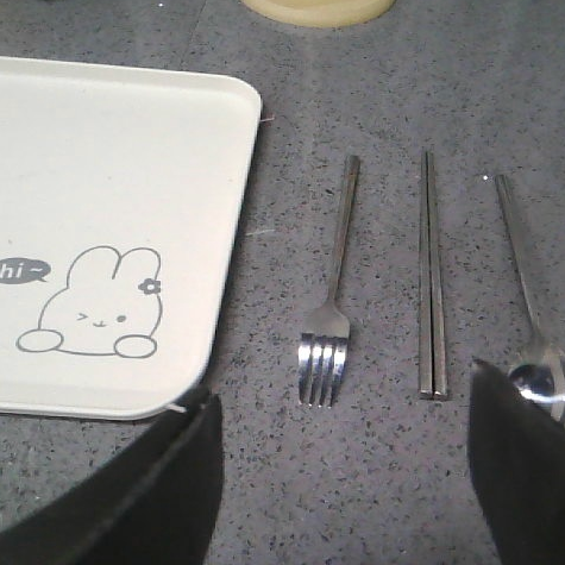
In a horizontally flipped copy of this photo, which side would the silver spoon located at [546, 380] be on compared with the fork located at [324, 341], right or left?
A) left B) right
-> A)
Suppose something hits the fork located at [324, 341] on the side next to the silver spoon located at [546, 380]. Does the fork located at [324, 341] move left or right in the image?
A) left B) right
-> A)
